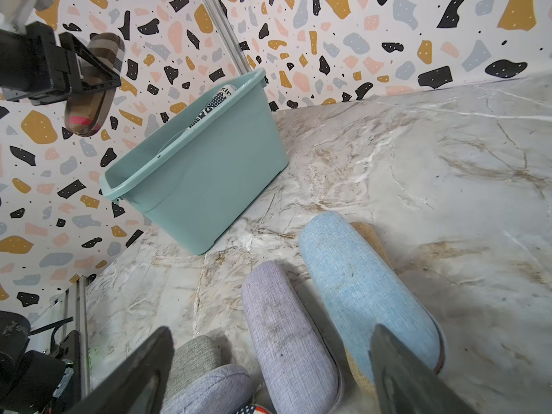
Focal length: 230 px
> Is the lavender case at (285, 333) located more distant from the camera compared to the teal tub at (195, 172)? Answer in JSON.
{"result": false}
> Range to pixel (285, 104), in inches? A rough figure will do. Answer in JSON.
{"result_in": 30}
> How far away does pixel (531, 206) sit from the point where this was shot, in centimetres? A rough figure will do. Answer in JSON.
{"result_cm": 23}
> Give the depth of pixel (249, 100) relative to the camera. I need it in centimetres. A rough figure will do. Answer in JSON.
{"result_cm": 39}
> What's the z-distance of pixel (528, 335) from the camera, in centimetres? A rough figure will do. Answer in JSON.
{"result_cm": 17}
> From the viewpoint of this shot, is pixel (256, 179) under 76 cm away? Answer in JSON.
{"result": true}
